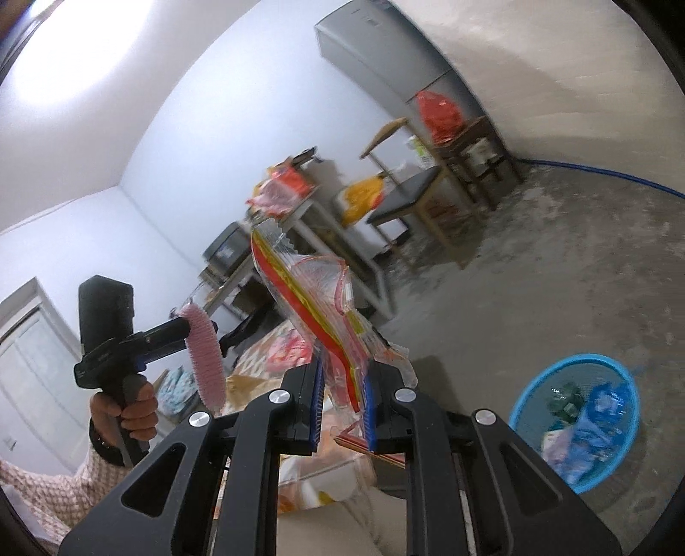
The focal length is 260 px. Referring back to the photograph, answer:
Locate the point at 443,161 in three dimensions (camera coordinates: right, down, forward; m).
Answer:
(0.526, -0.612, 1.154)

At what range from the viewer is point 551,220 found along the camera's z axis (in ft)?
2.610

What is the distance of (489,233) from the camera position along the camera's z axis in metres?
1.119

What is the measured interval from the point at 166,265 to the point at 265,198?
72.96 inches

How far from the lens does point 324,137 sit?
81.96 inches

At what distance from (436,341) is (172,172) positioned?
2.895 meters

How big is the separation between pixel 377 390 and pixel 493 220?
4.525 ft

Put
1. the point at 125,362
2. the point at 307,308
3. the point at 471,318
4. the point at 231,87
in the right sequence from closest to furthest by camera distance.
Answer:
1. the point at 307,308
2. the point at 125,362
3. the point at 471,318
4. the point at 231,87

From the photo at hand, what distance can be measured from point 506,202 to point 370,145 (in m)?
0.807

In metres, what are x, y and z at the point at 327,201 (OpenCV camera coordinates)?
(-0.110, -0.739, 2.329)

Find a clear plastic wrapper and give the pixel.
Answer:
(316, 309)

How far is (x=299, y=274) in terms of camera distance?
0.407 feet

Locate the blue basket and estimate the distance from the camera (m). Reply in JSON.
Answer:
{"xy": [531, 393], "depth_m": 0.337}

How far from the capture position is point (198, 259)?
8.580 ft

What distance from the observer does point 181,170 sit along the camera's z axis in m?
2.228

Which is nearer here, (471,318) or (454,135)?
(471,318)

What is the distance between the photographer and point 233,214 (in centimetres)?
239.9

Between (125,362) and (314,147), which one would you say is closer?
(125,362)

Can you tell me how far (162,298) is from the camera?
2047 millimetres
